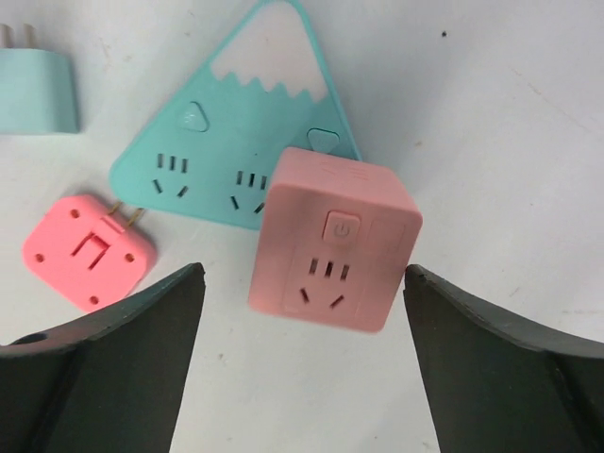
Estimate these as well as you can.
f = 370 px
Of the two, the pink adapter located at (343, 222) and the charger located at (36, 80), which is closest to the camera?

the pink adapter

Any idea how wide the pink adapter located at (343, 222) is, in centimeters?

5.8 cm

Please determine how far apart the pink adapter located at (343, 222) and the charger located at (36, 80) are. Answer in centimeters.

17.8 cm

